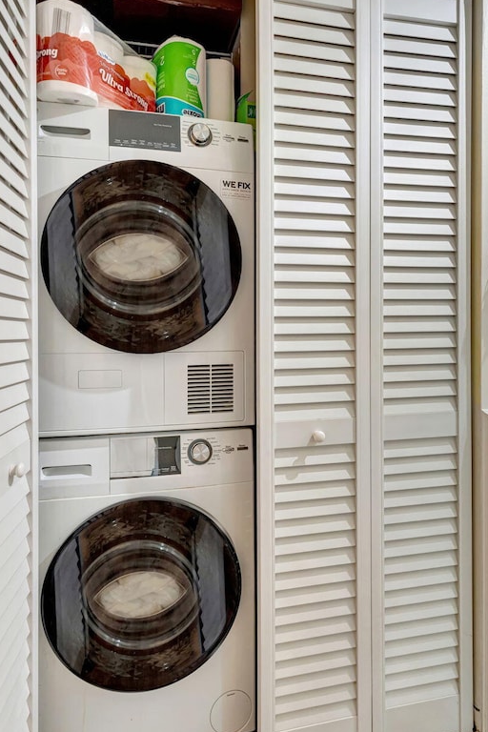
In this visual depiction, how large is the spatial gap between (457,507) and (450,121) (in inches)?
44.9

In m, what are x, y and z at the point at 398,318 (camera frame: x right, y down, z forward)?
(0.45, -0.14, 1.44)

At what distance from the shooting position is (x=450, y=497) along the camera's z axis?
1.52m

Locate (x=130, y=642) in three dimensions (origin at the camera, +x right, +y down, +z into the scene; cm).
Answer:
(-30, 74, 136)

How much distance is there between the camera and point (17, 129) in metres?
1.07

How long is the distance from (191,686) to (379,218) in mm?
1403

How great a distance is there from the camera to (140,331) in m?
1.31

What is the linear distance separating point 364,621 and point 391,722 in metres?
0.32

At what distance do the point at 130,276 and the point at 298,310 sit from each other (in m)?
0.46

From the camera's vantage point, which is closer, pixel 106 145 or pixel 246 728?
pixel 106 145

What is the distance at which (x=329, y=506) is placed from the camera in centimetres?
142

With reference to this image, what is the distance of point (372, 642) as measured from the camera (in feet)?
4.80

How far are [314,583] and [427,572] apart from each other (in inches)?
14.2

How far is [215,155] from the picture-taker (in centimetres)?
135

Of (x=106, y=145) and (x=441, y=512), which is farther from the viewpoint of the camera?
(x=441, y=512)

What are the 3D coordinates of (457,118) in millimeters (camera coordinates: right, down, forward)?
(624, -726, 1435)

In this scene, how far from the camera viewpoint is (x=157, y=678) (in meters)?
1.38

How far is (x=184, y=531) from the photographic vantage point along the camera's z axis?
138cm

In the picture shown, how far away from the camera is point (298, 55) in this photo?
4.25ft

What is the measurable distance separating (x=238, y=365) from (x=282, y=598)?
2.12 feet
